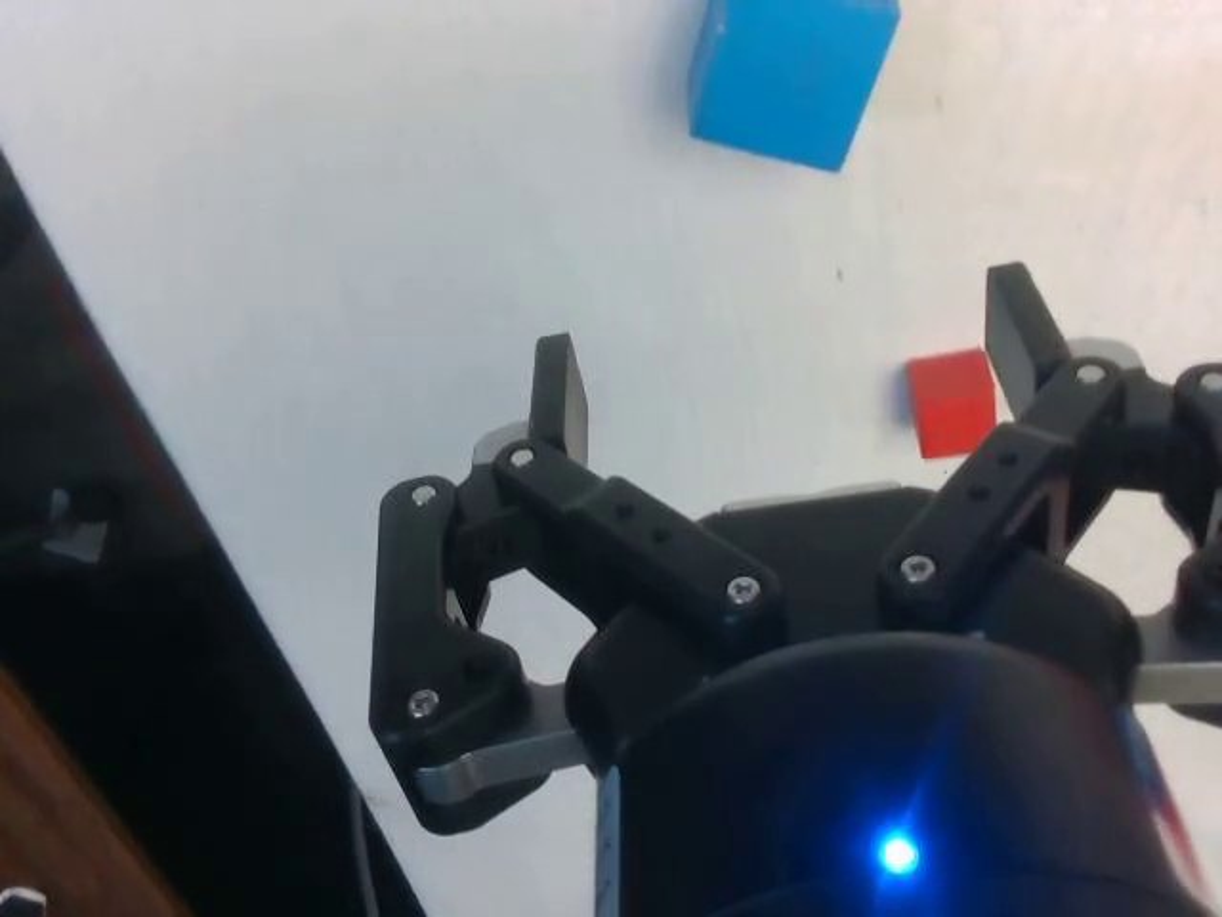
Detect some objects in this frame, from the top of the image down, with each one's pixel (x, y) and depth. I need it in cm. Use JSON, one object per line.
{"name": "blue cube", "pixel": [795, 81], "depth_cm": 34.1}
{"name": "red cube", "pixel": [951, 396], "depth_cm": 44.0}

